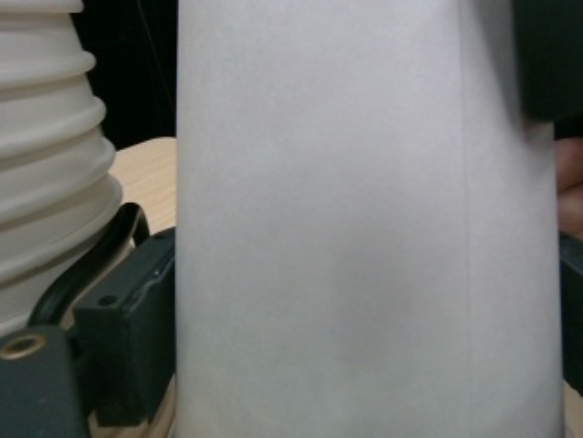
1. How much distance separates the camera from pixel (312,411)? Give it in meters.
Maybe 0.057 m.
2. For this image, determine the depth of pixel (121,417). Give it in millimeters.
About 68 mm from the camera.
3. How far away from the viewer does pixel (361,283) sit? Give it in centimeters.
Close to 5.4 cm.
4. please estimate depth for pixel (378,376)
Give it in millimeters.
It's roughly 55 mm from the lens.
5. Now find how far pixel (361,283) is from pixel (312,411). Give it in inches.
Just about 0.8 in.
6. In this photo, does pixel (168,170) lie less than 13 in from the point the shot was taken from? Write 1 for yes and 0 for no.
0
